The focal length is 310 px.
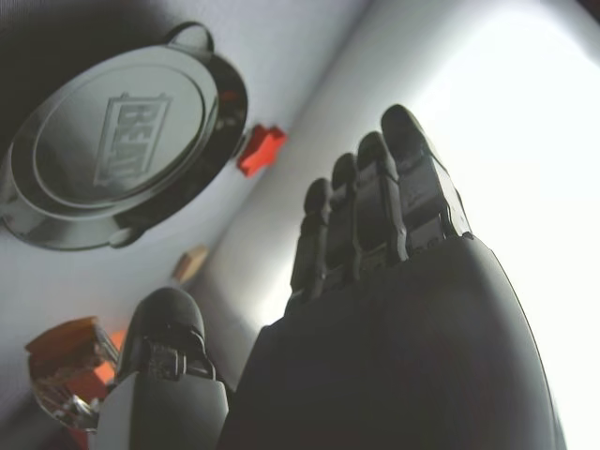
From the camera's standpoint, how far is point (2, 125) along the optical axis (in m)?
0.124

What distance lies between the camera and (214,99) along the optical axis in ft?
0.695

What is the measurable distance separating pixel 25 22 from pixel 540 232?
0.420 metres

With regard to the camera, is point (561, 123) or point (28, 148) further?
point (561, 123)

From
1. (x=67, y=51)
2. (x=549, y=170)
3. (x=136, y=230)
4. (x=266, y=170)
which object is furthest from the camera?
(x=266, y=170)

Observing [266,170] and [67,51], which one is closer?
[67,51]

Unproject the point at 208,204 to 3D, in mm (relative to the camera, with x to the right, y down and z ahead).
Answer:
(-125, -39, 345)

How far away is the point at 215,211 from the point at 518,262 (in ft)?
1.183

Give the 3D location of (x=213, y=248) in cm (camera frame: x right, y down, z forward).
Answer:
(-16.3, 1.4, 46.8)

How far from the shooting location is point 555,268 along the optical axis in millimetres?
344

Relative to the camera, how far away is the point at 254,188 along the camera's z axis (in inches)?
16.25

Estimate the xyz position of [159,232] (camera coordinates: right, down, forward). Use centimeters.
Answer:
(-16.4, -0.7, 31.4)

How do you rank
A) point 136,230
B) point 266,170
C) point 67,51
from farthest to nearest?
point 266,170 → point 136,230 → point 67,51

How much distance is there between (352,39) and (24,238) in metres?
0.309

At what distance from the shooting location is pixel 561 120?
0.287 m

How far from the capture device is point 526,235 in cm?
34.0

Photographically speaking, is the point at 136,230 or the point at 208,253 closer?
the point at 136,230

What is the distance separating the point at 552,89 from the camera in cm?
28.0

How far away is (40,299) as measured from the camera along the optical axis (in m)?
0.252

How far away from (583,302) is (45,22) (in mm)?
495

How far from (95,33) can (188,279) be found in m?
0.414

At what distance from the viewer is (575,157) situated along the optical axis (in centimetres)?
29.6

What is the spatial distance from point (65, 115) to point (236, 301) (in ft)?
1.332
